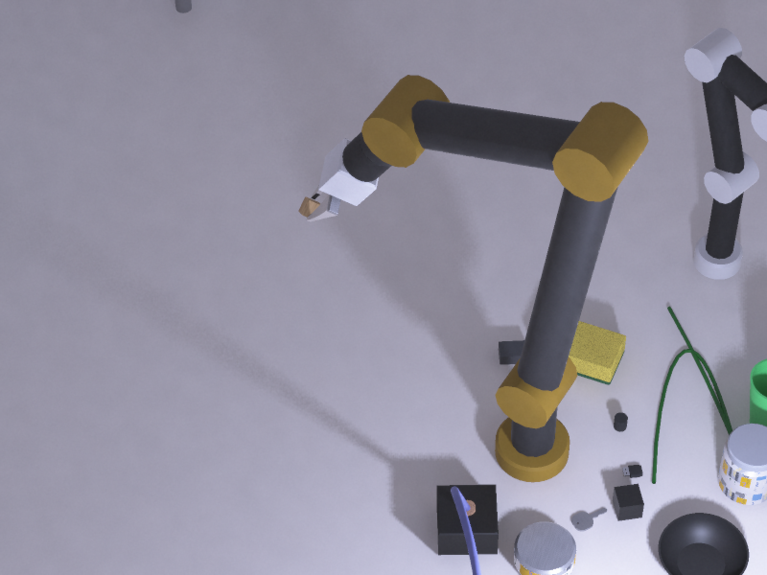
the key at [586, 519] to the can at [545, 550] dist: 0.3 ft
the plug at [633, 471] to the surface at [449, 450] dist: 0.9 ft
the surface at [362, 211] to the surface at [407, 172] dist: 0.4 ft
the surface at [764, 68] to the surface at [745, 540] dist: 3.1 ft
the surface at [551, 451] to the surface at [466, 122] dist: 2.0 ft
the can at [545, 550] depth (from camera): 9.1 ft
